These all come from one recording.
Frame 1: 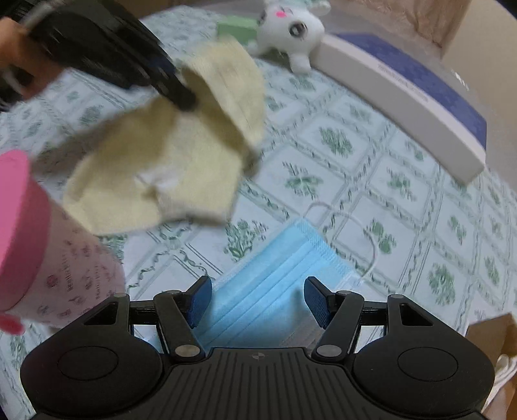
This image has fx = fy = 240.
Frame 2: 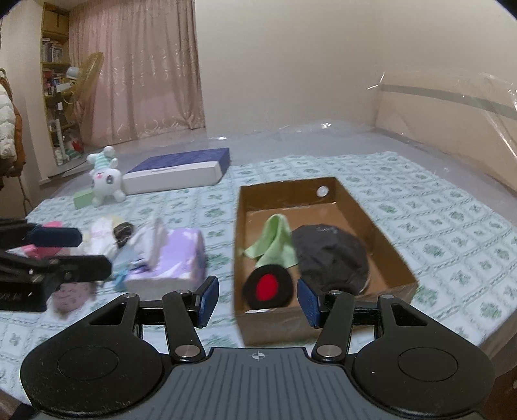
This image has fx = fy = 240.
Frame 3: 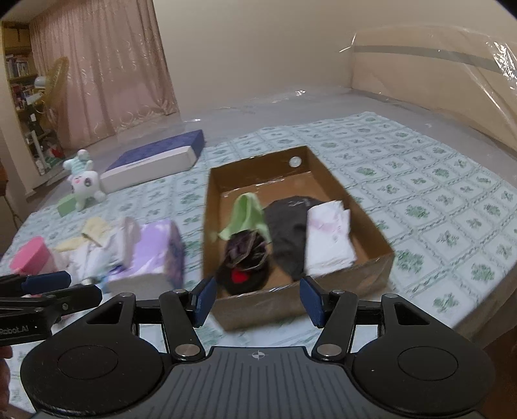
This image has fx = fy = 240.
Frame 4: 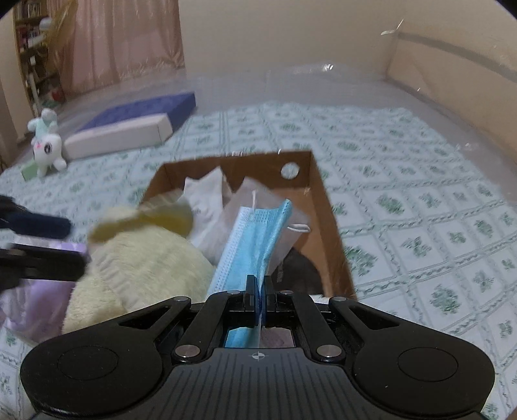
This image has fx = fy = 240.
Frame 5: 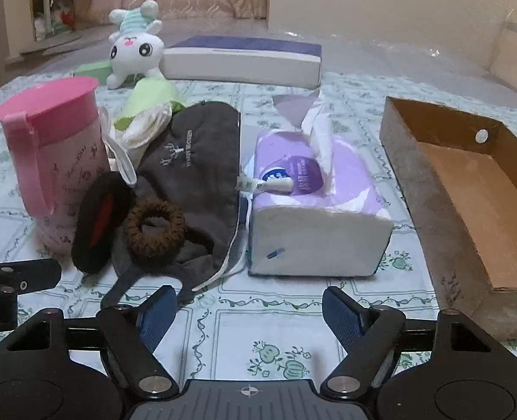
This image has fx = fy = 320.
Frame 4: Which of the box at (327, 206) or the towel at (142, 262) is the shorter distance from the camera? The towel is closer.
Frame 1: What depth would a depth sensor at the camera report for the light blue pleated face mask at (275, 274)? I'd estimate 194 millimetres.
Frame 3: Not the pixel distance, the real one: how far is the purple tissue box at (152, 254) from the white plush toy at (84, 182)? It's about 549 millimetres.
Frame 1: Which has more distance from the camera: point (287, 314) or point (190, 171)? Point (190, 171), it's more distant.
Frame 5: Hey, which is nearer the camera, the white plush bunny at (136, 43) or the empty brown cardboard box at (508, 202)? The nearer one is the empty brown cardboard box.
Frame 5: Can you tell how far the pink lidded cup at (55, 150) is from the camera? I'd estimate 197 millimetres.
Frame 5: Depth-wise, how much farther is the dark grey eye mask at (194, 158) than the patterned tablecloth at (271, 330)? The dark grey eye mask at (194, 158) sits 54 millimetres further back.
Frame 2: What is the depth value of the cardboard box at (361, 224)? Maybe 399 millimetres.
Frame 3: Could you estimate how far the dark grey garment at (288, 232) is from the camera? 344 millimetres.
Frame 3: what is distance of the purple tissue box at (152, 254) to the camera Somewhere near 308 millimetres.
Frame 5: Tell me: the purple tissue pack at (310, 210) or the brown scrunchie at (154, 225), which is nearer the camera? The purple tissue pack, by the look of it.
